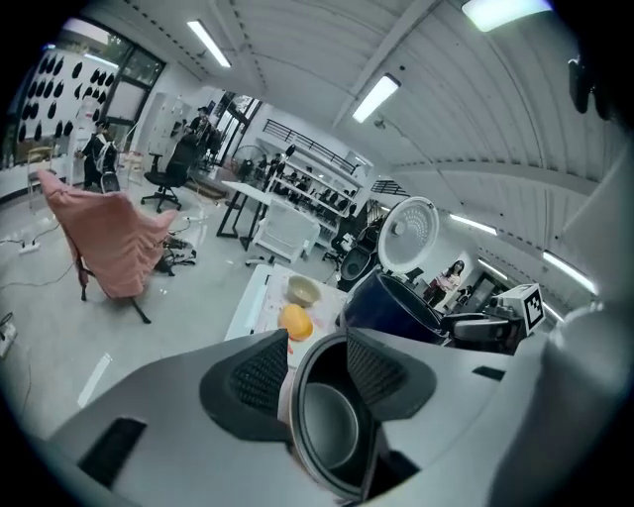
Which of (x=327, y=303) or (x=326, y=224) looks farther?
(x=326, y=224)

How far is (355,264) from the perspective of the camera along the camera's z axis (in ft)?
6.499

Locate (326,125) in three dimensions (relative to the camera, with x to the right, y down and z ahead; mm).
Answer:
(246, -3135, 2893)

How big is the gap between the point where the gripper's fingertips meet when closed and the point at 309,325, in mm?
260

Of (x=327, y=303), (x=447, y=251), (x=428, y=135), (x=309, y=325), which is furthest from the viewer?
(x=447, y=251)

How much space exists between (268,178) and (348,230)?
2.070 meters

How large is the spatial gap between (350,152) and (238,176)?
2.980m

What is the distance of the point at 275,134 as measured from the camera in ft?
10.232

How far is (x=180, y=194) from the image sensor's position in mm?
2175

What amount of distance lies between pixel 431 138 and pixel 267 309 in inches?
120.92

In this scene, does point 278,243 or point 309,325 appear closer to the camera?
point 309,325

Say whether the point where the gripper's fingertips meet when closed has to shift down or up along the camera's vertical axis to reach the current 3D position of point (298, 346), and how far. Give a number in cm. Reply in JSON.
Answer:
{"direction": "down", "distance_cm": 16.1}

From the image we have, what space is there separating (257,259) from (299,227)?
758 mm

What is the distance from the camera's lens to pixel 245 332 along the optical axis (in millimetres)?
295

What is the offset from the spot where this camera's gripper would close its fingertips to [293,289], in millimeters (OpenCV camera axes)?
(-80, 53, 367)

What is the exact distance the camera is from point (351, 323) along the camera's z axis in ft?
1.226

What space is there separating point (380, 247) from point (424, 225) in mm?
199

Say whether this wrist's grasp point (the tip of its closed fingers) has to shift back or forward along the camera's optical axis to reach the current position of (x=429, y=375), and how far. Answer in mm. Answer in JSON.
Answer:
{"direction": "back", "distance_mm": 65}

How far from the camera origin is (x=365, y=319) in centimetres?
34.1

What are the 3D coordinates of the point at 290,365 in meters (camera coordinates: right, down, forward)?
(-0.054, 0.232, 0.277)

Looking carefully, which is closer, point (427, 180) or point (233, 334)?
point (233, 334)

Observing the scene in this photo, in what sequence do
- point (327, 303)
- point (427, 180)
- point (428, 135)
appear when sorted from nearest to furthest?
point (327, 303)
point (428, 135)
point (427, 180)

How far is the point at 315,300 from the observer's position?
46.5 centimetres

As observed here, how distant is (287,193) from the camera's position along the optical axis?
346.2 centimetres

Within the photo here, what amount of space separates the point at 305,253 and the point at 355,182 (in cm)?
220.3

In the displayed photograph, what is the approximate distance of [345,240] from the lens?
3.022 meters

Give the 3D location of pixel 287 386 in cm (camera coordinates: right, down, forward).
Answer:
(-5.4, 25.0, 23.4)
